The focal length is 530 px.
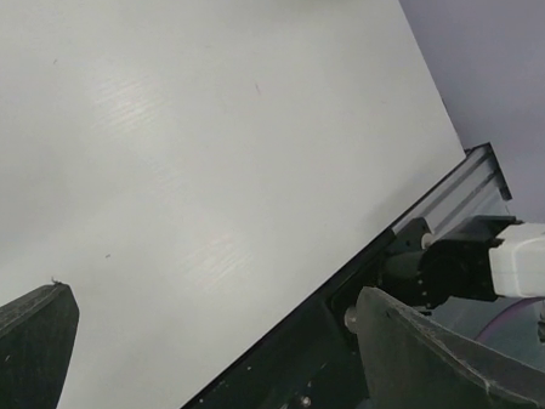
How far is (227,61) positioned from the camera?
536mm

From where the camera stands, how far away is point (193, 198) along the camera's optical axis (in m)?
0.483

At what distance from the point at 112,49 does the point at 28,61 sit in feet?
0.246

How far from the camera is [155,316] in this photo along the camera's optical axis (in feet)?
1.440

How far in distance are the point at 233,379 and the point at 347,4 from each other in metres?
0.466

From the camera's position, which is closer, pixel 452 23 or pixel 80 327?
pixel 80 327

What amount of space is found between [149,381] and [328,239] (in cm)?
24.9

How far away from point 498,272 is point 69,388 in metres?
0.390

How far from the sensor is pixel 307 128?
58.9 cm

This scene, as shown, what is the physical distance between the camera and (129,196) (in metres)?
0.444

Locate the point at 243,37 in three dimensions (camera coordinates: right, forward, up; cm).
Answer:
(-3.2, 55.4, 17.2)

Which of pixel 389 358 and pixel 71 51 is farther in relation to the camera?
pixel 71 51

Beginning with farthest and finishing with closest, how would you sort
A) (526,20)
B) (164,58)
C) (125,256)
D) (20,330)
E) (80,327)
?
(526,20) > (164,58) > (125,256) > (80,327) > (20,330)

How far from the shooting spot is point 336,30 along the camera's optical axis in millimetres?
647

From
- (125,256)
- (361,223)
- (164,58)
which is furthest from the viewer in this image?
(361,223)

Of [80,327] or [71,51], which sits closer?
[80,327]

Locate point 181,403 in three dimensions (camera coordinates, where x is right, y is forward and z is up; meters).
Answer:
(-0.079, 0.438, -0.171)

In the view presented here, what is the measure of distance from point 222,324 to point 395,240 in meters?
0.260

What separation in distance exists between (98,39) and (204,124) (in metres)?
0.120

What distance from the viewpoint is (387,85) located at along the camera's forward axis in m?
0.690

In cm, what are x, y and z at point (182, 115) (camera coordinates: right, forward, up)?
(-8.5, 49.1, 8.2)

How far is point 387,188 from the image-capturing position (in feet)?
2.152

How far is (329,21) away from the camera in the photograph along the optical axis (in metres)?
0.641
